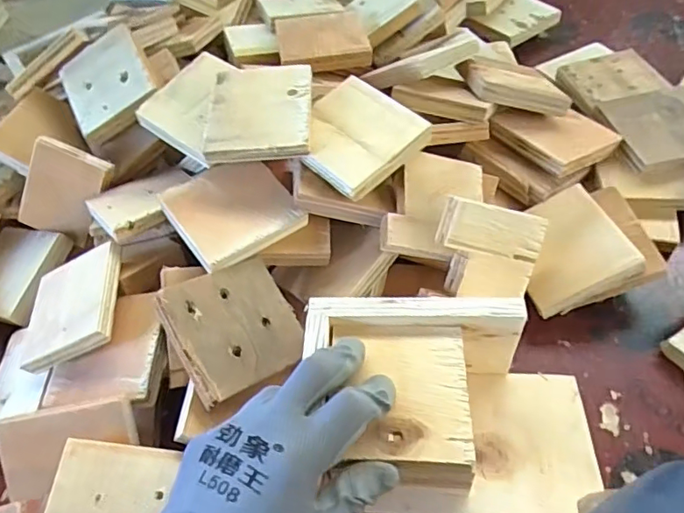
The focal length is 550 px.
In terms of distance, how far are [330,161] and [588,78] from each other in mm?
332

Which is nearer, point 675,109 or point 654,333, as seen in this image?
point 654,333

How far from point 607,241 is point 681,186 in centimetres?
11.7

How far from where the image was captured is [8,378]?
422 mm

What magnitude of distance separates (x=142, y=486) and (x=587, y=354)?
1.116 feet

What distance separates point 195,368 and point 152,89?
0.872 feet

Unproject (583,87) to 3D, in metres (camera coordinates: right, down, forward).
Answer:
(0.249, -0.174, 0.584)

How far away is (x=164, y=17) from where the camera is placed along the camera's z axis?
577 millimetres

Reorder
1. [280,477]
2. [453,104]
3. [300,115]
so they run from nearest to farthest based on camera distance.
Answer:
1. [280,477]
2. [300,115]
3. [453,104]

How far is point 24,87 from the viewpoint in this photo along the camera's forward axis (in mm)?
519

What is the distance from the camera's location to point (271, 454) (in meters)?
0.274

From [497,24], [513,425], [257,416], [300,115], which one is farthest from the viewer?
[497,24]

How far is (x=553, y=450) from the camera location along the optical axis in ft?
1.247

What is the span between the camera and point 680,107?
0.528 metres

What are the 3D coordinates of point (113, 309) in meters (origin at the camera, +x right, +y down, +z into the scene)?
(-0.177, 0.041, 0.410)

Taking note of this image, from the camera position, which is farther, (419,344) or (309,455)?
(419,344)

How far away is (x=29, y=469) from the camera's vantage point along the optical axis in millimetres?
350

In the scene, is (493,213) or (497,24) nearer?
(493,213)

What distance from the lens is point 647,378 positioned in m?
0.424

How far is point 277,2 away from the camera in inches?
24.36

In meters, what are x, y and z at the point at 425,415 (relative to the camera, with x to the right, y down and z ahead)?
(0.050, 0.096, 0.333)

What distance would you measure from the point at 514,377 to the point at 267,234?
21.4 centimetres
